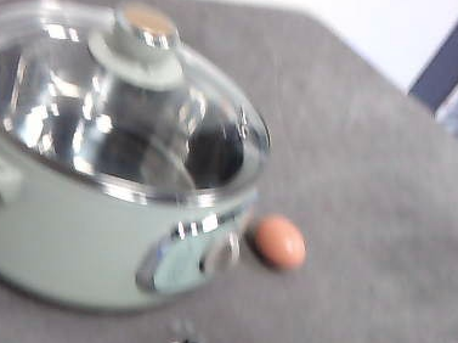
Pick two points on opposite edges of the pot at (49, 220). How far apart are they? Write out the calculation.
Actual size ≈ 21.6 cm
Edges: (45, 299), (133, 3)
Size in pixels = √((133 - 45)² + (299 - 3)²) = 309 px
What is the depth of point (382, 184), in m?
0.761
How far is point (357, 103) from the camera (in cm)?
92.5
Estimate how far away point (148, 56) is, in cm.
37.2
